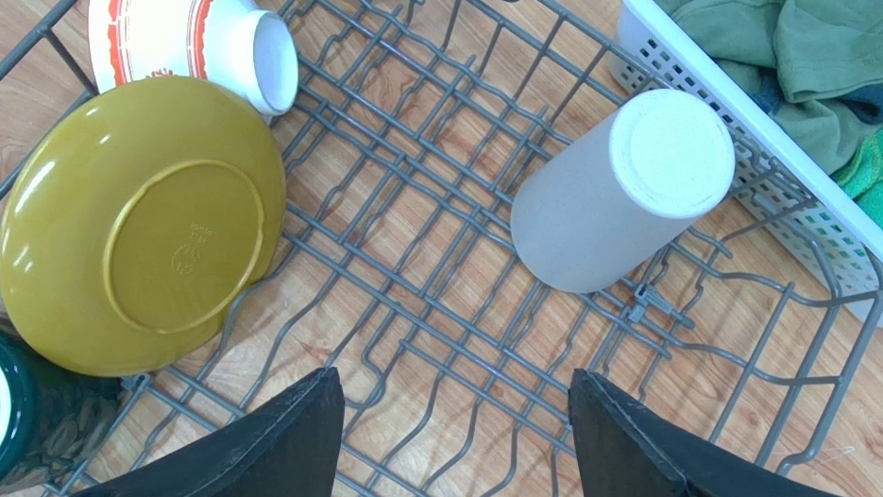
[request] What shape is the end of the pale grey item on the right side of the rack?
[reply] Its end is round.
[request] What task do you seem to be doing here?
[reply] I seem to be loading or unloading dishes in a wire dish rack.
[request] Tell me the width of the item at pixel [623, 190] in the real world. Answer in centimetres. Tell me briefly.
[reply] 6.5 centimeters
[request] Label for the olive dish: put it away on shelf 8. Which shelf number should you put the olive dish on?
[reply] Shelf 8
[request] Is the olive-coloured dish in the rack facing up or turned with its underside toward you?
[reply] It is turned so that its underside faces you.
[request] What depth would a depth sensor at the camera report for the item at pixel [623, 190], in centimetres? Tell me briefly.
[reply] Maybe 26.4 centimeters.
